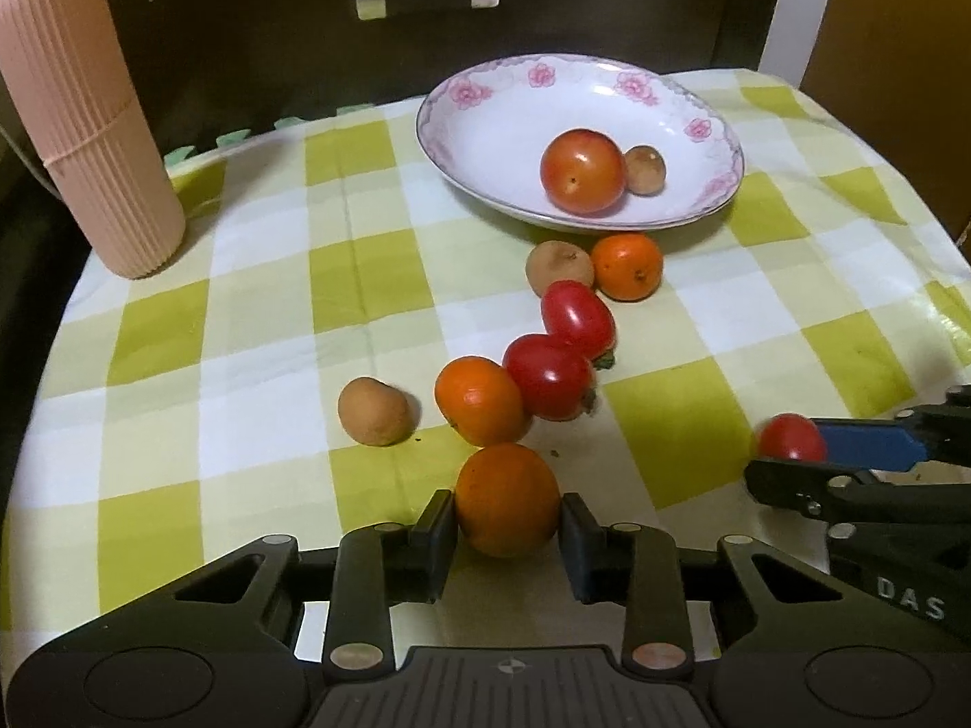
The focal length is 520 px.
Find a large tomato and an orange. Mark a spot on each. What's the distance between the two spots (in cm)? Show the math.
Large tomato: at (555, 379), depth: about 18.6 cm
Orange: at (506, 491), depth: about 14.4 cm
Offset across the image: about 3.7 cm
Depth offset = 18.6 - 14.4 = 4.2 cm
Distance = sqrt(offset across the image^2 + depth offset^2) = sqrt(3.7^2 + 4.2^2) = 5.6 cm
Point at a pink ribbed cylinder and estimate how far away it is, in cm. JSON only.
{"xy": [114, 172], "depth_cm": 17.5}
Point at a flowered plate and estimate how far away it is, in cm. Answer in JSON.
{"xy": [487, 125], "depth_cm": 29.0}
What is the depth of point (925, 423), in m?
0.139
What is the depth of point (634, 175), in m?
0.250
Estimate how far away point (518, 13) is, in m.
0.286
